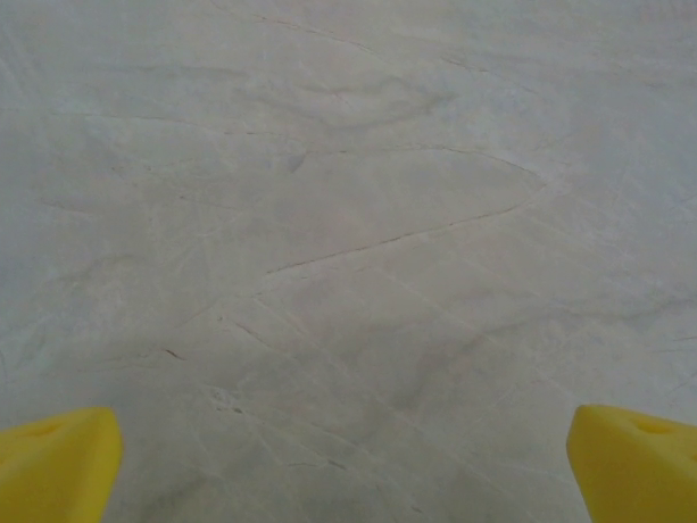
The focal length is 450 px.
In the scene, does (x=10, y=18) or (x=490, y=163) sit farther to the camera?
(x=10, y=18)

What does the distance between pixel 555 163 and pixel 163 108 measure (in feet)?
0.563

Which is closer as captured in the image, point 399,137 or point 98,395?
point 98,395

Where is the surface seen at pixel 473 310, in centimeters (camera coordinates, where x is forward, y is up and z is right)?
(15.1, -1.7, 4.2)

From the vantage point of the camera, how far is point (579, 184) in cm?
18.5

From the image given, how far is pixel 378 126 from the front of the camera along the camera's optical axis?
0.643 feet

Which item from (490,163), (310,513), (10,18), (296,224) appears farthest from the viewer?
(10,18)

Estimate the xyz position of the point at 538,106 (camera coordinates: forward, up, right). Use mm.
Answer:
(211, 73, 89)

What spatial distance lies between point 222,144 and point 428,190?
0.087 metres

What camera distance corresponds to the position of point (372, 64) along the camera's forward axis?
0.722ft

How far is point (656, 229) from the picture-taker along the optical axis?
0.573ft

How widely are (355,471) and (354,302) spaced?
0.052 metres

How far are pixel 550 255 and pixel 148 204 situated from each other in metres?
0.151

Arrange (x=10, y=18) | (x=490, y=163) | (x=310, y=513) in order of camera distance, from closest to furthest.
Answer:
(x=310, y=513) < (x=490, y=163) < (x=10, y=18)

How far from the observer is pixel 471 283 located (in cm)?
15.6

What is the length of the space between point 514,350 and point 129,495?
11.9cm

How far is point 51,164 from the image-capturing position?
0.173 metres

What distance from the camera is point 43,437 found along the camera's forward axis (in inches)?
2.99

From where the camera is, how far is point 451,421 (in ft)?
0.429

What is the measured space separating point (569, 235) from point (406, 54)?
0.123 m

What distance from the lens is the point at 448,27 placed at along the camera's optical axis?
242 mm

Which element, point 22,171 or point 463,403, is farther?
point 22,171

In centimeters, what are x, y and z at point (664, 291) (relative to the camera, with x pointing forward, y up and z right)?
(15.9, -1.1, 11.3)
